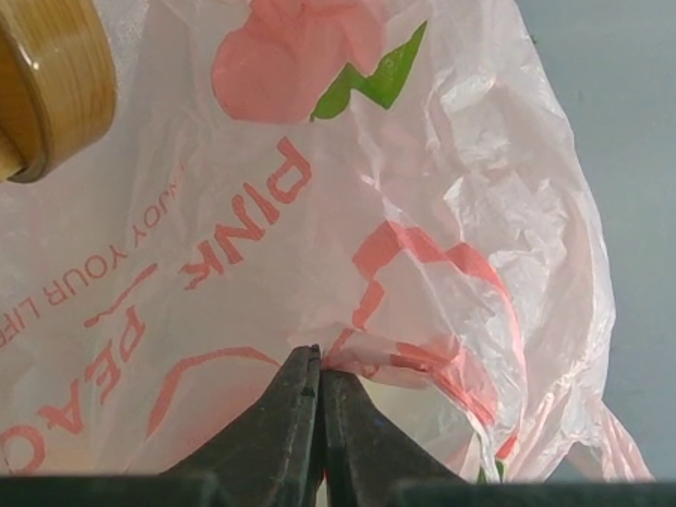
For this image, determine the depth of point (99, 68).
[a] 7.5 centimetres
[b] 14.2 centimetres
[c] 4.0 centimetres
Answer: a
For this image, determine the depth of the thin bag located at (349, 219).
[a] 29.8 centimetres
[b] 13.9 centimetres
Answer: b
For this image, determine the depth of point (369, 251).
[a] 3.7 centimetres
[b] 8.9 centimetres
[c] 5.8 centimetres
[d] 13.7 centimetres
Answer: d
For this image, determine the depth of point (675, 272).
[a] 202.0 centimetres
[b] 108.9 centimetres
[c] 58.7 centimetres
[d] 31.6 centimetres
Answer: c
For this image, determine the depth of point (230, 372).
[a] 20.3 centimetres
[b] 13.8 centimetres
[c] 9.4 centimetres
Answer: b
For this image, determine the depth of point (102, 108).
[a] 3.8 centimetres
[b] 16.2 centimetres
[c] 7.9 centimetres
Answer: c
